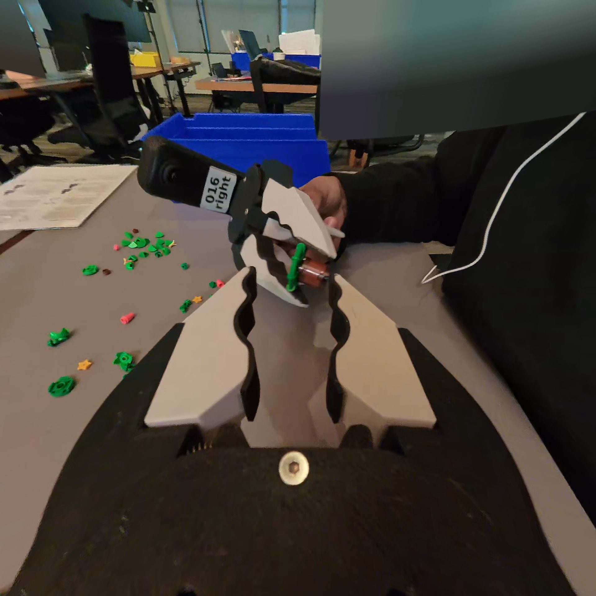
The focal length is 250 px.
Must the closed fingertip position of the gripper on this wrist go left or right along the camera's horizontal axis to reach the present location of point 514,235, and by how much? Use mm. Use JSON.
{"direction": "right", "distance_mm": 186}

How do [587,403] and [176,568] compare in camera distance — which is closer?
[176,568]

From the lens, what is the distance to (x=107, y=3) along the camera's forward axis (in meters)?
3.866

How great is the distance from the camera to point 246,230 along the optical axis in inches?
8.83

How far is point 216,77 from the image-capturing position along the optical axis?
4.850ft

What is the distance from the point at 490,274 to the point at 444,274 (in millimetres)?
62

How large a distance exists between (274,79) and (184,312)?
1.571 m

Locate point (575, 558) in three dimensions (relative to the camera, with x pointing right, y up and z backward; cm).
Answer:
(15.7, -14.8, -14.1)

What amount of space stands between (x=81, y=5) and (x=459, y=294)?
6.705 meters

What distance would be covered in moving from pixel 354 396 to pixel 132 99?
264.7cm

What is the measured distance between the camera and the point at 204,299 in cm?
28.2

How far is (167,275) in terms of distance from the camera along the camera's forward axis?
310 mm

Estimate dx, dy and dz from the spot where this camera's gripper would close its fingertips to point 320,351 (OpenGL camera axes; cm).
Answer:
(2.1, -6.5, -8.4)

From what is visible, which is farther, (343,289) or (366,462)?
(343,289)

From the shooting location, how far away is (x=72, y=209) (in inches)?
16.41

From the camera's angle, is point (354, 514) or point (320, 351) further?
point (320, 351)

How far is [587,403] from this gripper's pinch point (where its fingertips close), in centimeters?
20.8

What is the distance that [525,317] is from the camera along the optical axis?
0.199 m

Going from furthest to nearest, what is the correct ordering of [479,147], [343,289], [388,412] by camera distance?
[479,147]
[343,289]
[388,412]

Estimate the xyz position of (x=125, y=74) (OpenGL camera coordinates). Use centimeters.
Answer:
(-119.4, 155.0, -173.5)

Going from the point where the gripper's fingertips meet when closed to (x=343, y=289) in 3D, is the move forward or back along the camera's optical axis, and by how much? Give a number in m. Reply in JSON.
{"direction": "back", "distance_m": 0.037}

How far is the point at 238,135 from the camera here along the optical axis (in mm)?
538

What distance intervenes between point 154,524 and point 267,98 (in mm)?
1776

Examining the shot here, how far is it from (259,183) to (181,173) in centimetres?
6.6

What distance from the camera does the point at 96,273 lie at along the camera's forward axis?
0.310 metres

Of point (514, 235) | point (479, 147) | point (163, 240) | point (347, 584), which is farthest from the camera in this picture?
point (163, 240)

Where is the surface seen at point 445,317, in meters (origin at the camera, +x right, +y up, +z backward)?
(0.159, -0.021, -0.270)
